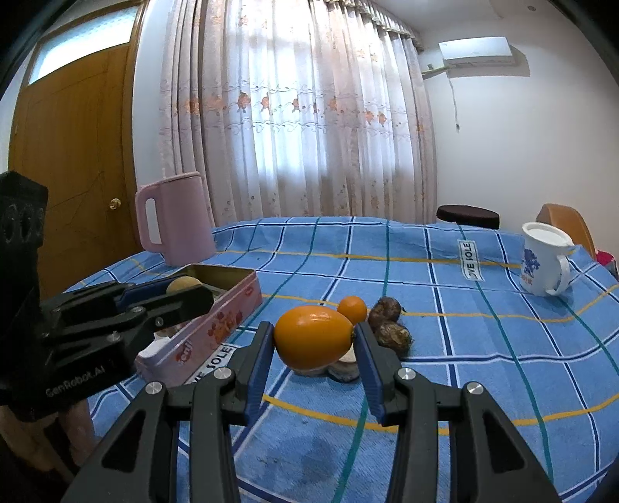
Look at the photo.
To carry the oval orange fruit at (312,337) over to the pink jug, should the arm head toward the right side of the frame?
no
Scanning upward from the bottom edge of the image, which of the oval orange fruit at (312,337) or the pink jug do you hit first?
the oval orange fruit
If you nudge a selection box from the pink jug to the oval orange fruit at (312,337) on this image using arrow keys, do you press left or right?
right
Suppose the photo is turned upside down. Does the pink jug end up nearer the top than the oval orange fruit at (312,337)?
no
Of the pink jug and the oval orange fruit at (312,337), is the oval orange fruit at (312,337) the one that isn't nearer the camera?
no
